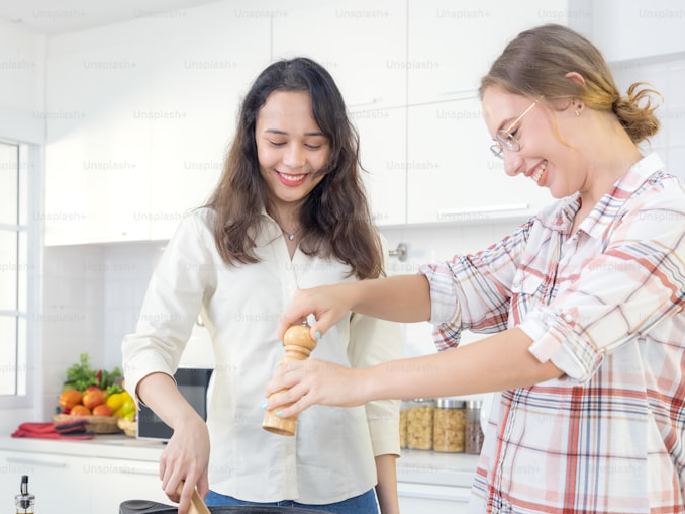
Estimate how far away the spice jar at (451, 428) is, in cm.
323.0
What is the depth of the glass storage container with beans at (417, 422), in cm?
328.5
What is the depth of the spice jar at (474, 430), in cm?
321.7
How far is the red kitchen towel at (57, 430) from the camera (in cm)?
378.5
